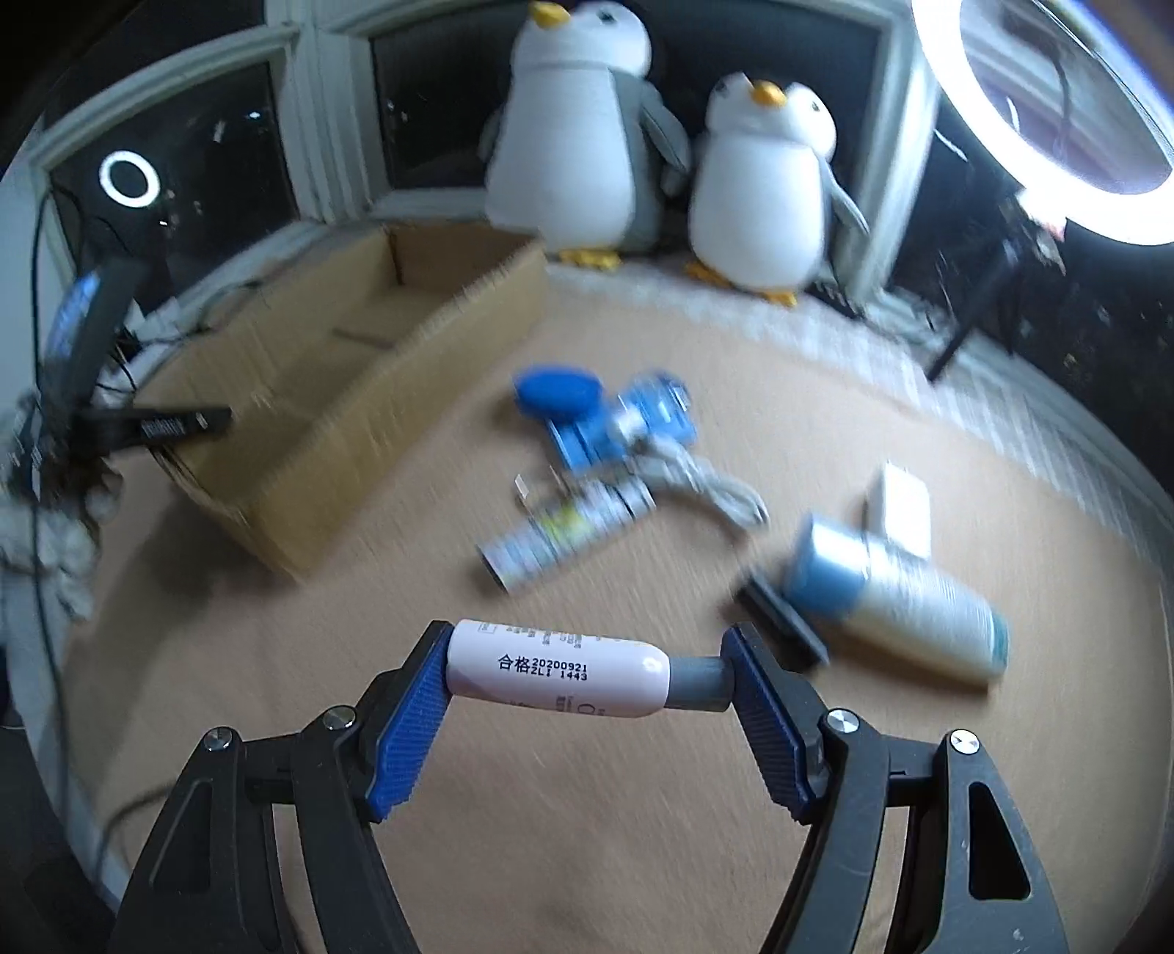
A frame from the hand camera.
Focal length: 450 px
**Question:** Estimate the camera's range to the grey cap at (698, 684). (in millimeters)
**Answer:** around 98 mm

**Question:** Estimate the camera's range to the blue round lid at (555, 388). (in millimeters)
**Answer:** around 240 mm

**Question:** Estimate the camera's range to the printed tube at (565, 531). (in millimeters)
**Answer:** around 197 mm

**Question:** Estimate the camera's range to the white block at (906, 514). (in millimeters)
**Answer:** around 190 mm

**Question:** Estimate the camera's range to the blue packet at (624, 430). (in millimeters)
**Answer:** around 224 mm

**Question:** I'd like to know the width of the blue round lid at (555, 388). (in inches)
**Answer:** around 1.9 in

